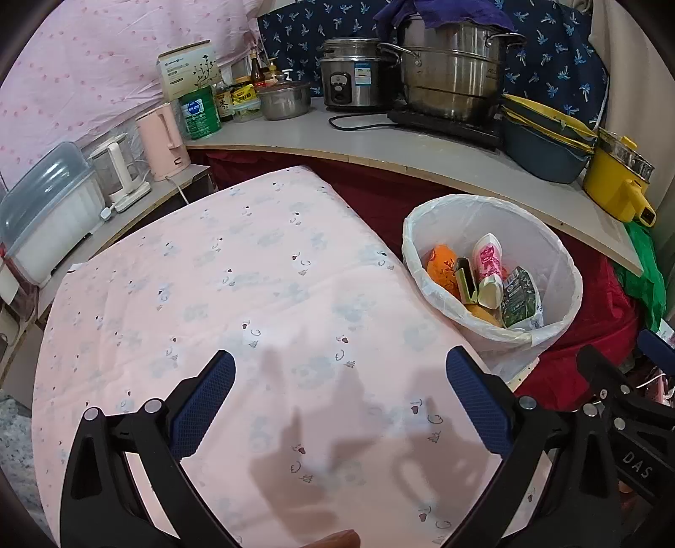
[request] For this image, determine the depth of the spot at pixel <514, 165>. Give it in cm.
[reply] about 41.9 cm
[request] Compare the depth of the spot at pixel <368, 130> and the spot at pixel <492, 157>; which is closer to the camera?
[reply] the spot at pixel <492, 157>
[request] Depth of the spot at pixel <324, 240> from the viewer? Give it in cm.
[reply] about 32.6 cm
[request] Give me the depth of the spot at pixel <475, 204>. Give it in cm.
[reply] about 35.3 cm
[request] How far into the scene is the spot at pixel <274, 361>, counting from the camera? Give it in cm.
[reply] about 22.1 cm
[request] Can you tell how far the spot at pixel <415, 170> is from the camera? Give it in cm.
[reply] about 39.7 cm
